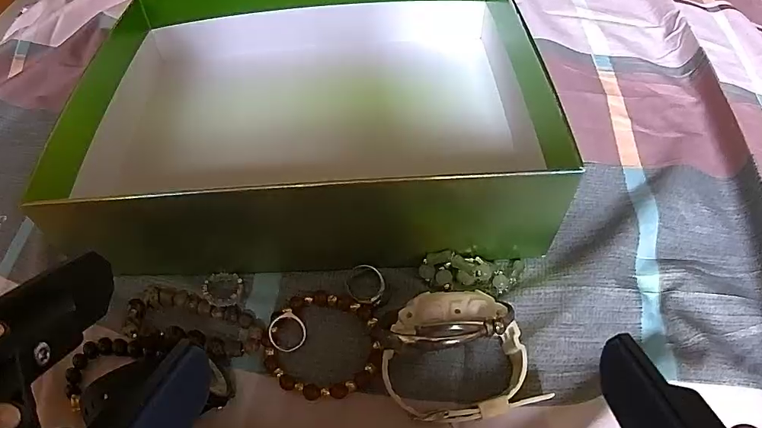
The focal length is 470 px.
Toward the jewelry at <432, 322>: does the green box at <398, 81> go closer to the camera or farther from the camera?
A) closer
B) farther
A) closer
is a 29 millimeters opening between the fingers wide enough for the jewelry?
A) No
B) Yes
A) No
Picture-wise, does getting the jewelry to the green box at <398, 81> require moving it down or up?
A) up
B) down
A) up
